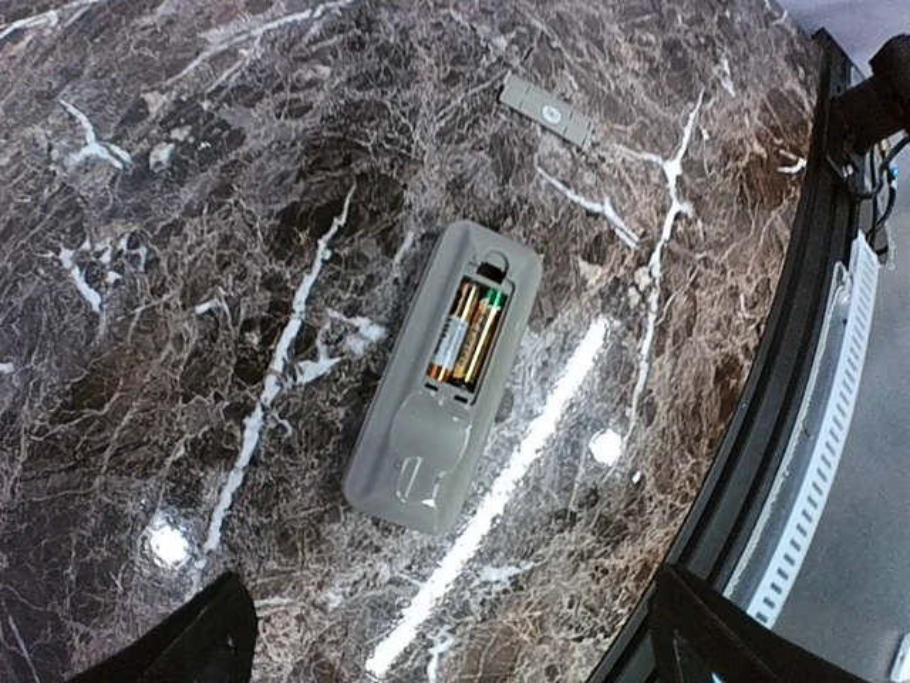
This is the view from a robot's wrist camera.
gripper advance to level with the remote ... 94 mm.
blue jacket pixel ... Not found.
